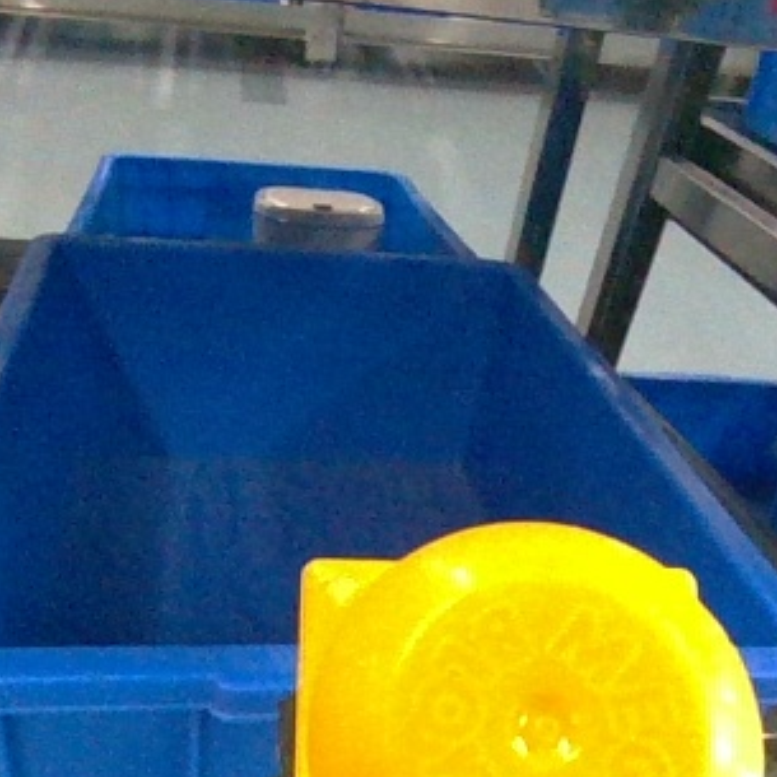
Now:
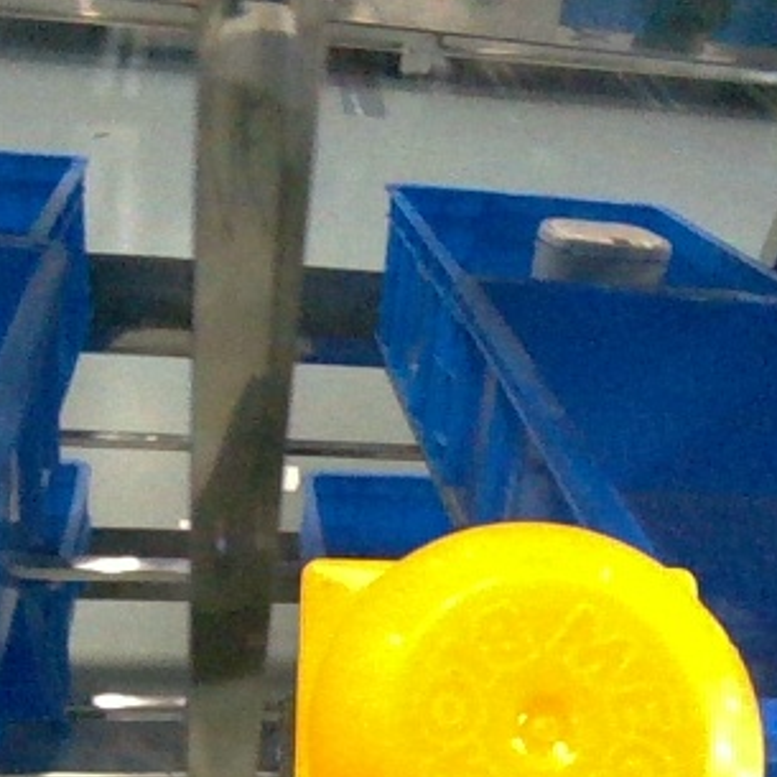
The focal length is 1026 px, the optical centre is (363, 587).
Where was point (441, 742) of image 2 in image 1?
moved
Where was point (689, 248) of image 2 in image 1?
[402, 214]
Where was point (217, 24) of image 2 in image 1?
out of view
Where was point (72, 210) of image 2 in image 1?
out of view
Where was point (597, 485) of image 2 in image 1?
out of view
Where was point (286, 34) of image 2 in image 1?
out of view
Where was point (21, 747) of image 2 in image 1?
out of view
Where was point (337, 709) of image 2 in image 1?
moved
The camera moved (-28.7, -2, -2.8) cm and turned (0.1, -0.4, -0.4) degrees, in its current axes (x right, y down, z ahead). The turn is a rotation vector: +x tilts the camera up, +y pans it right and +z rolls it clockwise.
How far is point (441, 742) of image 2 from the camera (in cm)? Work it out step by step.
Match in image 1: it moved, so can't triangulate
Estimated depth ≈ 6.5 cm
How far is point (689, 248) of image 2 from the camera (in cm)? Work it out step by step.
Match in image 1: (402, 214)
Lens distortion: small
With the camera's turn undone = (402, 214) rotated by (-0.1, 0.4, 0.4) degrees = (412, 216)
Shift in x = 412 − 689 = -277 px
Pixels from centre = 412 − 363 = 49 px
Depth = (focal length × move right − pixels from centre × move ahead) / shift = (1026 × (-28.7) − 49 × (-2.8)) / (-277) = (-29446.2 − (-137.2)) / (-277) = -29309 / (-277) = 105.8 cm
